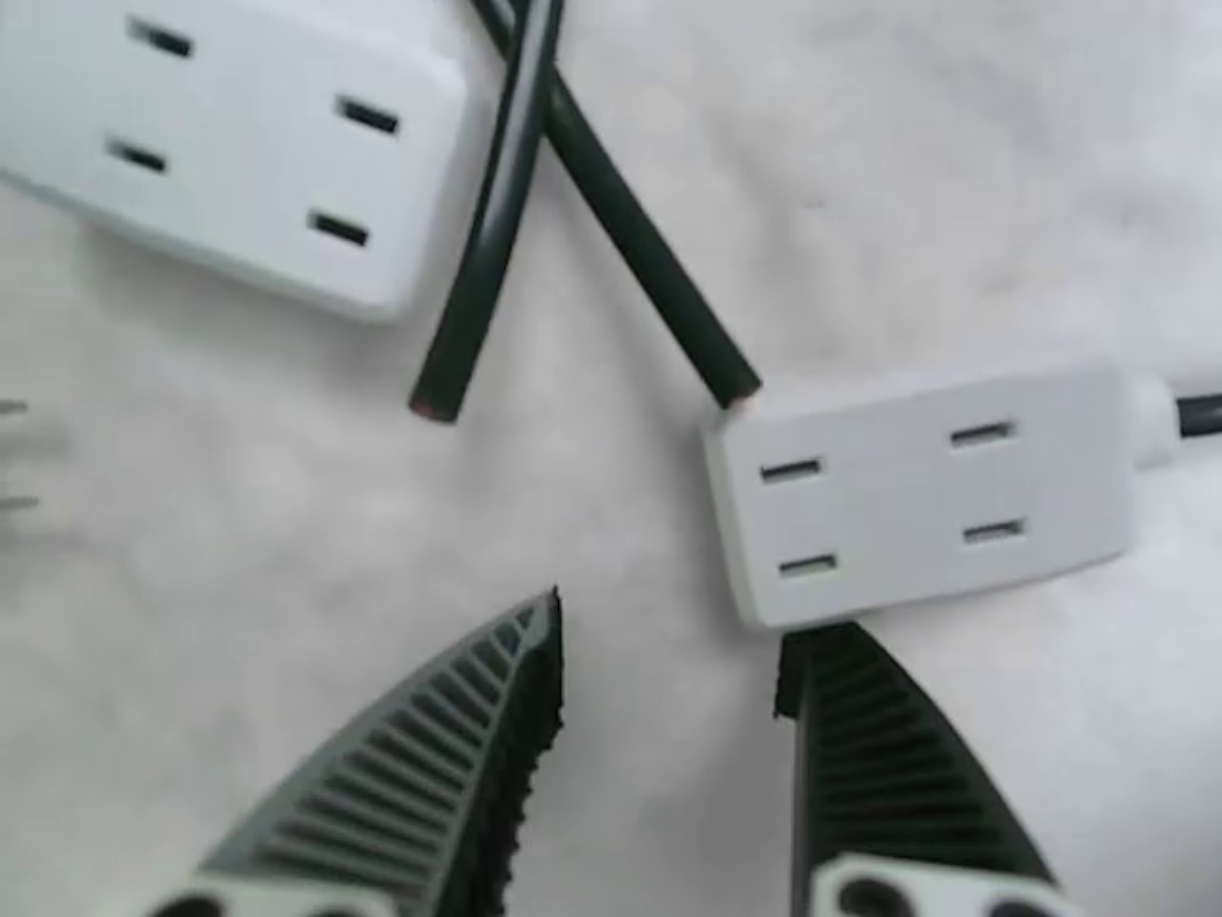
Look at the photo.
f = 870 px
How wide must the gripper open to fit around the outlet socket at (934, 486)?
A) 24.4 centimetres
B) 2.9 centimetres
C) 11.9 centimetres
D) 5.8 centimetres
B
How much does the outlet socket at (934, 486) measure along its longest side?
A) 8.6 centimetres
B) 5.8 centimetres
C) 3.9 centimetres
B
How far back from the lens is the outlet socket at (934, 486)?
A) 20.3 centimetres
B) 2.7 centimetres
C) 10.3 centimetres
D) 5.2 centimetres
C
